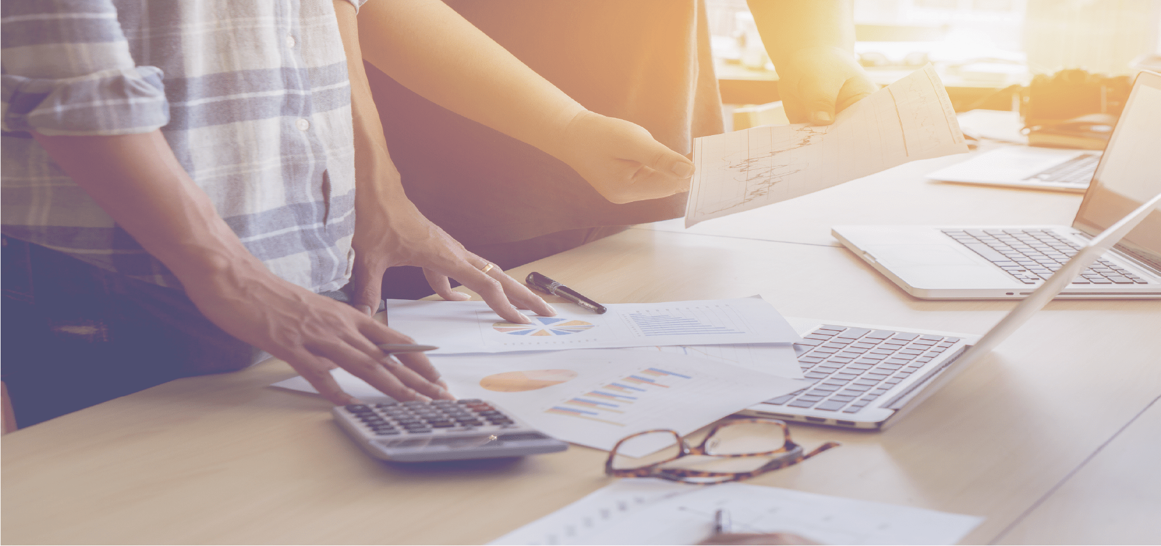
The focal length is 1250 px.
Quick one: depth of the silver calculator at (440, 430)?
=> The camera is 81.3 cm from the silver calculator at (440, 430).
what's the real distance the silver calculator at (440, 430) to the eyeglasses at (710, 454)
=> 17.7 cm
which of the laptop keyboard at (1036, 254) and the eyeglasses at (710, 454) does the camera see from farther away
=> That would be the laptop keyboard.
Report the point-to-point distance between the laptop keyboard at (1036, 254) and the silver laptop at (1025, 169).
=> Around 56.2 cm.
Is it the silver laptop at (1025, 169) or pixel (195, 55) that's farther from the camera?
=> It's the silver laptop at (1025, 169).
